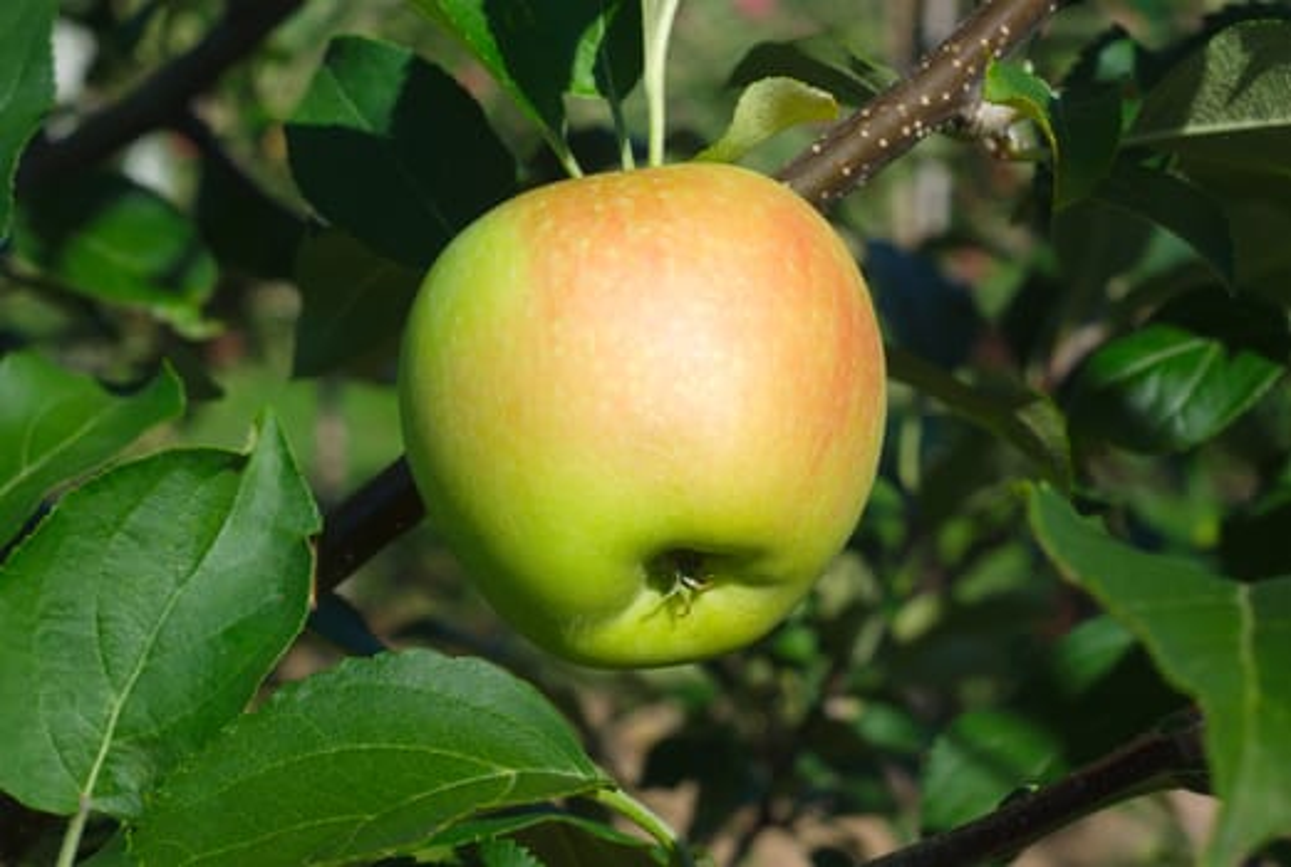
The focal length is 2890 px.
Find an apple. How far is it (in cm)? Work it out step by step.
Position in the image: (643, 407)
Endpoints: (588, 660), (702, 164)
Span in the image = √((702 - 588)² + (660 - 164)²) = 509 px
Real span ≈ 7.5 cm
Depth = focal length · real span / span in the image = 2890 · 7.5 / 509 = 42.6 cm
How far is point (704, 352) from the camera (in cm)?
41.7
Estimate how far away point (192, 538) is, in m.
0.438
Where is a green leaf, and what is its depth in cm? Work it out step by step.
Position in the image: (395, 149)
Endpoints: (315, 75), (469, 221)
Span in the image = √((469 - 315)² + (221 - 75)²) = 212 px
Real span ≈ 3.8 cm
Depth = focal length · real span / span in the image = 2890 · 3.8 / 212 = 51.8 cm
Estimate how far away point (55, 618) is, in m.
0.438
